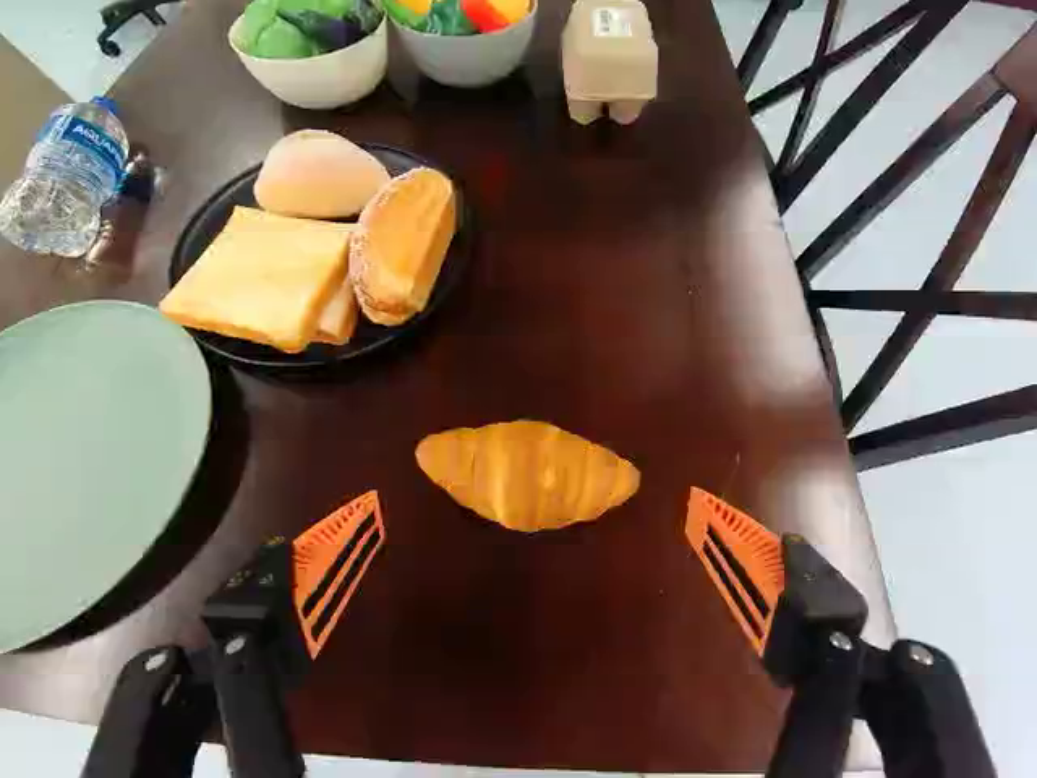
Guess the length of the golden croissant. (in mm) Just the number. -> 125
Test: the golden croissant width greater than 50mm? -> Yep
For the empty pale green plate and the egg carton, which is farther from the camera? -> egg carton
